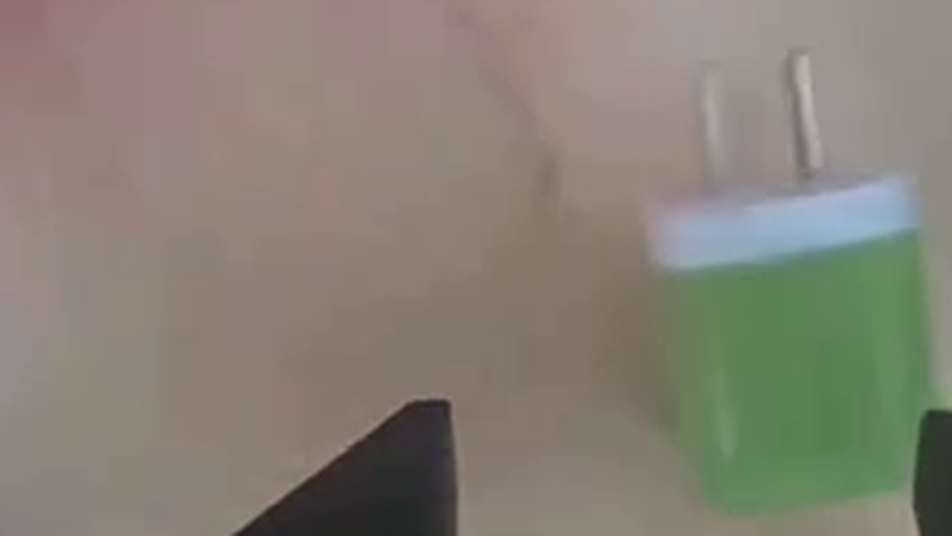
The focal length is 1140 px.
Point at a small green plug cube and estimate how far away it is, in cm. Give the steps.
Pixel: (796, 348)
Endpoints: (667, 302), (923, 264)
Span in pixels = sqrt((923 - 667)^2 + (302 - 264)^2) = 259 px
True span ≈ 3.2 cm
Distance from the camera = focal length * true span / span in pixels = 1140 * 3.2 / 259 = 14.1 cm
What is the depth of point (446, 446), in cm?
9.7
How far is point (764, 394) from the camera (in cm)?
14.1
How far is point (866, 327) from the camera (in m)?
0.140
